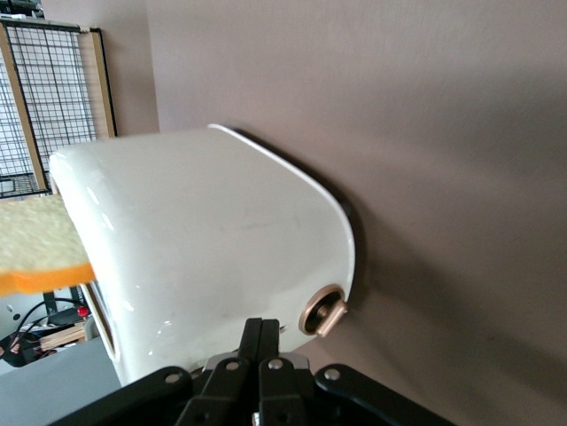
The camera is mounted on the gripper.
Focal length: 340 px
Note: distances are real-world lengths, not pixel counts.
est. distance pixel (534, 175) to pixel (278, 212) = 13.3 cm
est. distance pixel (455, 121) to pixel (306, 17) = 13.3 cm
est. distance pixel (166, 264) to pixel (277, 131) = 16.6 cm
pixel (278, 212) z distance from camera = 21.2 cm
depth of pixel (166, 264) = 16.7 cm
